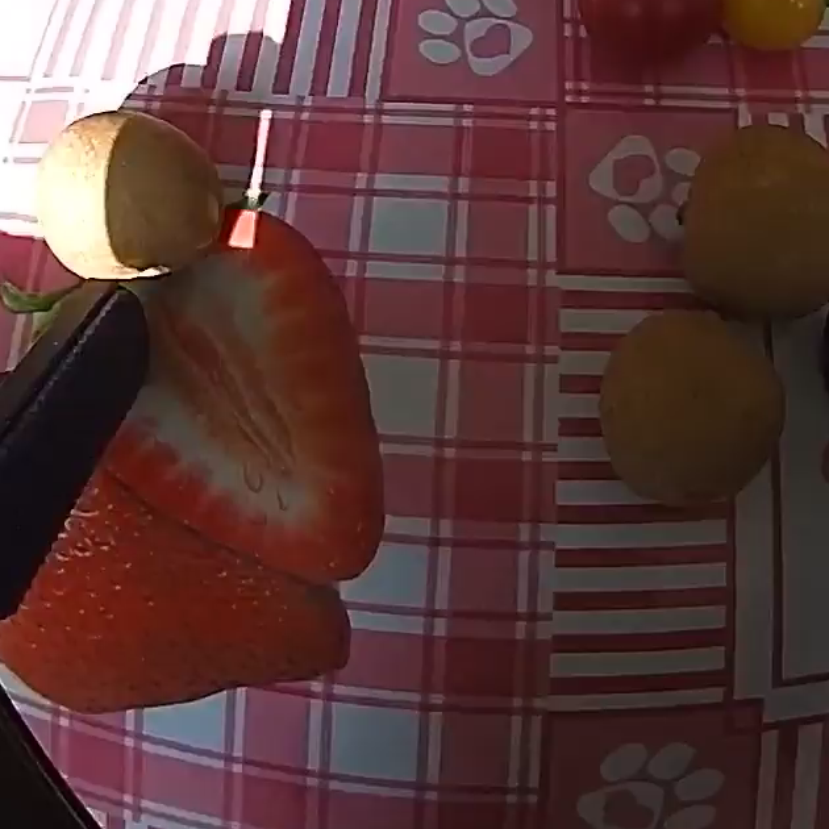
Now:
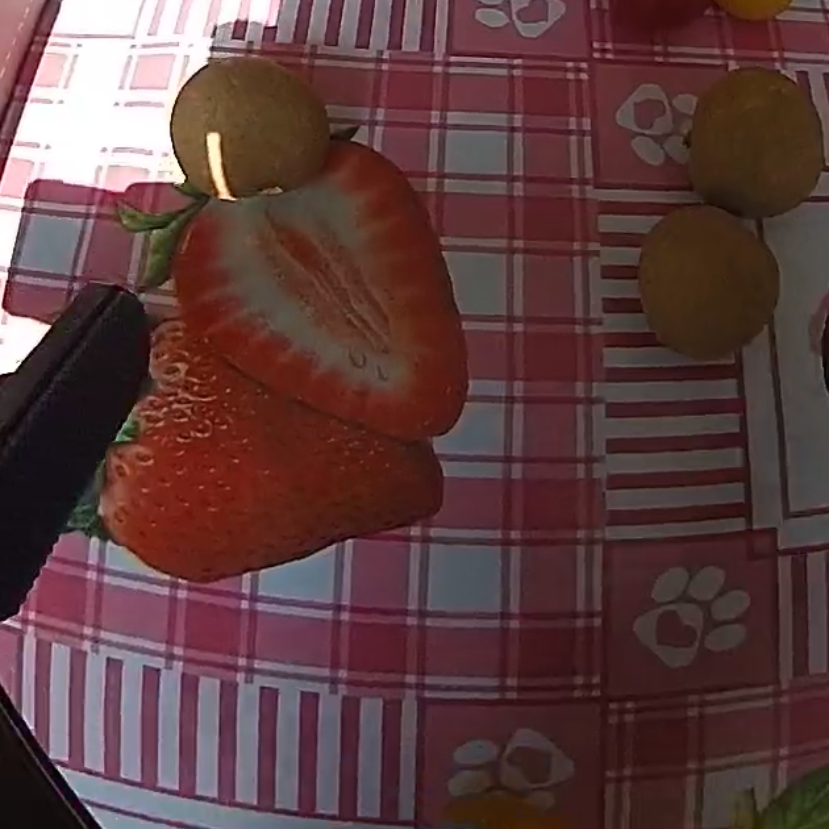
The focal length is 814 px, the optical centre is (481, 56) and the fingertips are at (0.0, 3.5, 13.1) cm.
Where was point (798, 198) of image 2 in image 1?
[819, 297]
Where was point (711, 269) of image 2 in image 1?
[701, 391]
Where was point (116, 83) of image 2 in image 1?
[7, 135]
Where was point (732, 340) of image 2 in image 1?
[723, 480]
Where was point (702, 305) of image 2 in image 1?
[686, 437]
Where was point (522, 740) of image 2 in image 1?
out of view
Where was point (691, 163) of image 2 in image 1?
[684, 245]
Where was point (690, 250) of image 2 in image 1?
[675, 366]
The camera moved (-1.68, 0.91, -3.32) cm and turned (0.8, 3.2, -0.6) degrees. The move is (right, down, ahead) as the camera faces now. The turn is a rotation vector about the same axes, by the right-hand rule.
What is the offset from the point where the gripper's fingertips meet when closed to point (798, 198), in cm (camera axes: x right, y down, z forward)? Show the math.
In image 1: (819, 297)
Lens distortion: too large to triangulate
Estimated depth ≈ 13.5 cm
Right of the camera ≈ 5.6 cm
Down from the camera ≈ 2.5 cm
From the fingertips = (right, down, depth) - fingertips = (5.6, 2.5, 13.5) - (0.0, 3.5, 13.1) = (5.6, -1.0, 0.4) cm
Is that point where the fingertips would close? no
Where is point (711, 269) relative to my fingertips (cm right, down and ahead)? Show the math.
In image 1: (701, 391)
Lens distortion: too large to triangulate
Estimated depth ≈ 12.2 cm
Right of the camera ≈ 3.6 cm
Down from the camera ≈ 3.4 cm
From the fingertips = (right, down, depth) - fingertips = (3.6, 3.4, 12.2) - (0.0, 3.5, 13.1) = (3.6, -0.1, -0.9) cm
Is that point where the fingertips would close? maybe
